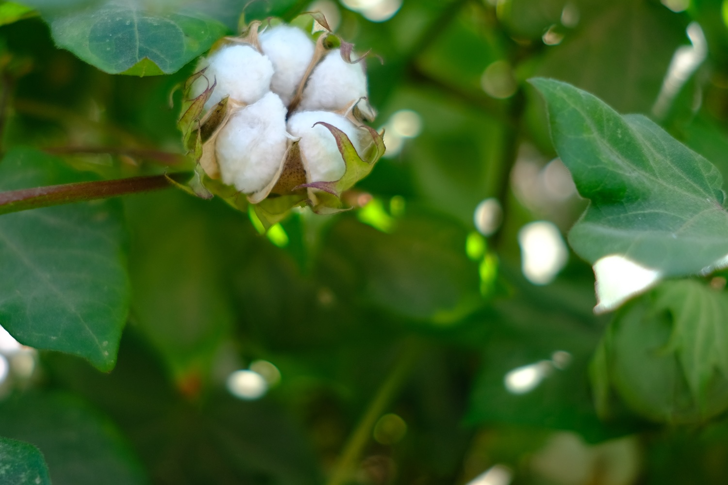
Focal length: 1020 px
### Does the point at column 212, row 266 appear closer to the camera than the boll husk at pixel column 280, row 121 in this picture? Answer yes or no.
No

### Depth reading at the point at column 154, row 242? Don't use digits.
Forty-nine centimetres

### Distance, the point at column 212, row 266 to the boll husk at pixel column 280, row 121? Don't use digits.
Seventeen centimetres

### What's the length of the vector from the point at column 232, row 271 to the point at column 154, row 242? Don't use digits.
Four centimetres

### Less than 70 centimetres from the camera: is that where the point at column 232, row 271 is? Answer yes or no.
Yes

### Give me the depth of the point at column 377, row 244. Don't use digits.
Fifty-one centimetres

